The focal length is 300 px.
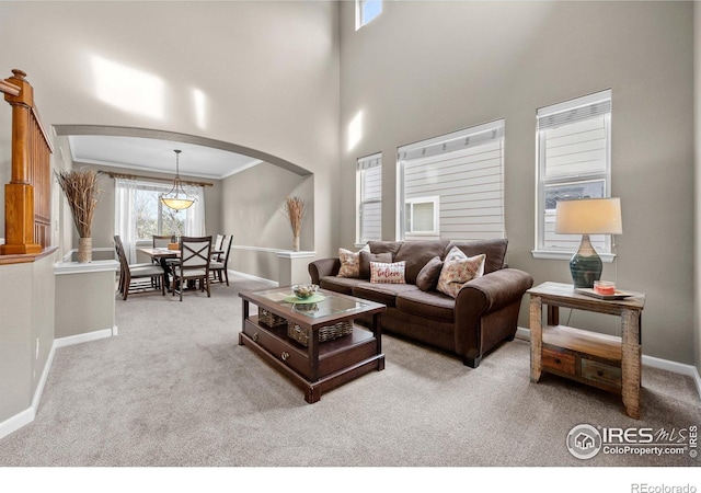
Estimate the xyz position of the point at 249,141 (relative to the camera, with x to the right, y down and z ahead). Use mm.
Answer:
(-1413, -1459, 4188)

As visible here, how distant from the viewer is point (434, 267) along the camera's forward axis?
3047 millimetres

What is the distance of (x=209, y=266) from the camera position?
519 centimetres

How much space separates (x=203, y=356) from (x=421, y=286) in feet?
6.85

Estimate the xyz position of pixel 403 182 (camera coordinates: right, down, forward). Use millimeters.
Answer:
(748, -902, 4227)

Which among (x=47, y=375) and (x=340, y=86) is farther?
(x=340, y=86)

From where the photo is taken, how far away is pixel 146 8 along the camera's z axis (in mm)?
3449

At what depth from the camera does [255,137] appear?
14.0 feet

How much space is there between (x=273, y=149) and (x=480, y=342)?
372 cm

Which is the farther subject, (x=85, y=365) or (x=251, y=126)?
(x=251, y=126)

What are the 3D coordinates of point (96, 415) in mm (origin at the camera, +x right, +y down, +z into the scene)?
(-1420, 948, 1681)

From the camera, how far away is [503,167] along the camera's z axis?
3.20 meters

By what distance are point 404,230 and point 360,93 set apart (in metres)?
2.37

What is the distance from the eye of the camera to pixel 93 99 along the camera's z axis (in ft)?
10.3

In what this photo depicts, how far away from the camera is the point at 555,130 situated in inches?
113

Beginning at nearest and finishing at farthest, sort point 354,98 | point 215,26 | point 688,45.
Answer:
point 688,45 < point 215,26 < point 354,98

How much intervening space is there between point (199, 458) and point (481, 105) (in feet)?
12.7

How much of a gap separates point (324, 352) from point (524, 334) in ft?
6.91

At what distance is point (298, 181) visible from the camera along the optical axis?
5359mm

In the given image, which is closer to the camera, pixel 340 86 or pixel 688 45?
pixel 688 45

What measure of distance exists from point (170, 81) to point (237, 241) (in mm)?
4456

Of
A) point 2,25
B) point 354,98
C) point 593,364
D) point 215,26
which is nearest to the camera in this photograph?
point 593,364

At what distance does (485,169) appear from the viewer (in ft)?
11.1
